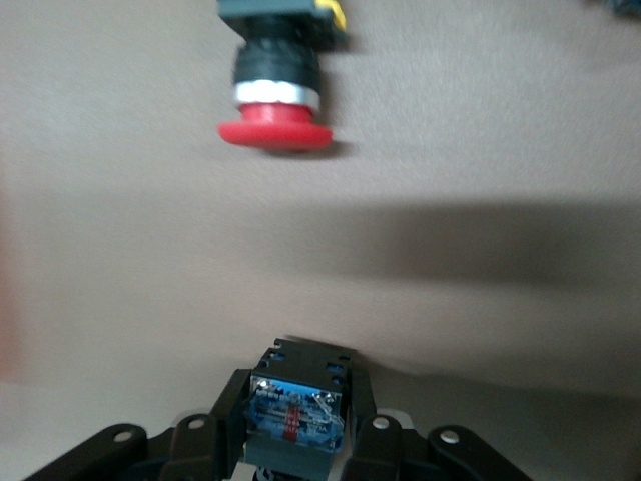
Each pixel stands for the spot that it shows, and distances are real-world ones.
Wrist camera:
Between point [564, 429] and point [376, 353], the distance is 8 cm.
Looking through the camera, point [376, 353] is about 16 cm away.
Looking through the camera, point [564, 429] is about 15 cm away.
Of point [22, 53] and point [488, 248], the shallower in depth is point [488, 248].
